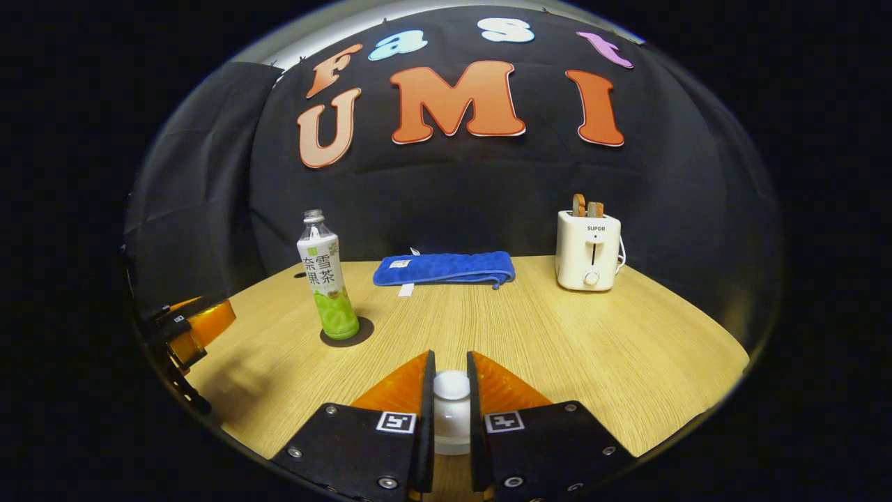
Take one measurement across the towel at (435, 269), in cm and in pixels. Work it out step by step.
True size ≈ 36.7 cm
Opposite edges: (373, 275), (512, 263)
Size in pixels = √((512 − 373)² + (275 − 263)²) = 140 px
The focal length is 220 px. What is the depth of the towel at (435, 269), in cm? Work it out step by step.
Distance = focal length × true size / size in pixels = 220 × 36.7 / 140 = 57.7 cm
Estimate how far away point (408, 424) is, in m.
0.062
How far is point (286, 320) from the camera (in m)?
0.336
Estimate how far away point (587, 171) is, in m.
0.532
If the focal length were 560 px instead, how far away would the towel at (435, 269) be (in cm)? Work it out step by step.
Distance = focal length × true size / size in pixels = 560 × 36.7 / 140 = 146.8 cm
